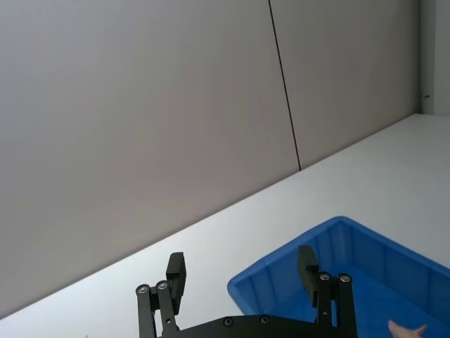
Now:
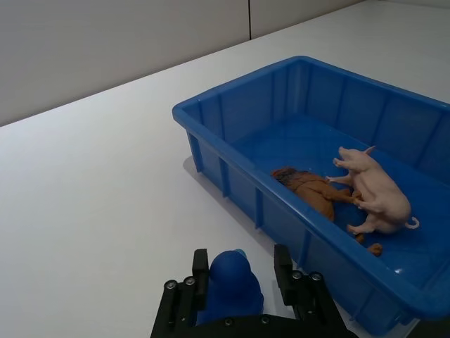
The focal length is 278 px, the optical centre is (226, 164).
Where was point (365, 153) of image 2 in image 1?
[417, 334]
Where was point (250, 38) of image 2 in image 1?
[300, 168]
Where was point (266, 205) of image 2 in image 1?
out of view
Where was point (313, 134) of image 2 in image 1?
[364, 293]
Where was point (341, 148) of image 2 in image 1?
[390, 323]
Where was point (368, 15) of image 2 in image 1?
[417, 133]
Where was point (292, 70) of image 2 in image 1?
[334, 230]
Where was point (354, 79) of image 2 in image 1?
[393, 248]
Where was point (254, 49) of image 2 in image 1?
[305, 181]
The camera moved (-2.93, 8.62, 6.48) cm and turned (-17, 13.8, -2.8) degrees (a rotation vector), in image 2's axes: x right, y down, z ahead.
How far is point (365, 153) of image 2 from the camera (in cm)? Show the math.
Match in image 1: (417, 334)
Lens distortion: small
Corrected for the turn = (417, 334) rotated by (17, -13.8, 2.8) degrees = (311, 229)
Disparity in y = 229 - 153 = 76 px
Pixels from centre = 229 - 164 = 65 px
Depth = (focal length * move down - pixels from centre * move ahead) / disparity = (278 * 8.62 - 65 * 6.48) / 76 = (2396.36 - 421.2) / 76 = 1975.16 / 76 = 26.0 cm
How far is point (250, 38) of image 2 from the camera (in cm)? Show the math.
Match in image 1: (300, 168)
Lens distortion: small
Corrected for the turn = (300, 168) rotated by (17, -13.8, 2.8) degrees = (234, 86)
Disparity in y = 86 - 38 = 48 px
Pixels from centre = 86 - 164 = -78 px
Depth = (focal length * move down - pixels from centre * move ahead) / disparity = (278 * 8.62 - (-78) * 6.48) / 48 = (2396.36 - (-505.44)) / 48 = 2901.8 / 48 = 60.5 cm
